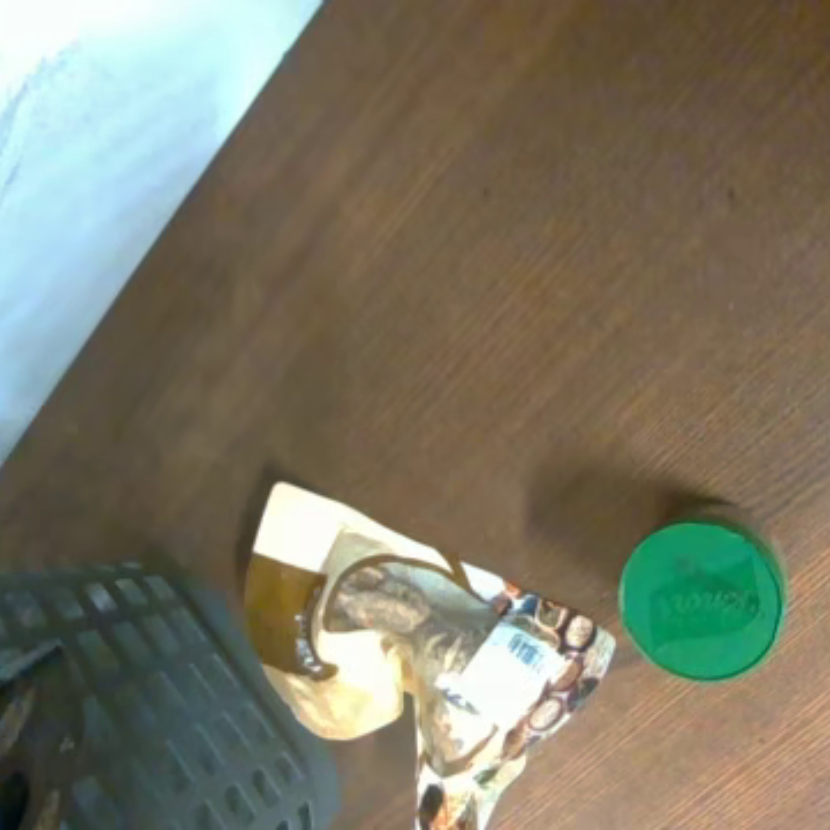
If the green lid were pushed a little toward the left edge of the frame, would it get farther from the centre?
No.

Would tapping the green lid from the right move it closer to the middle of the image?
Yes.

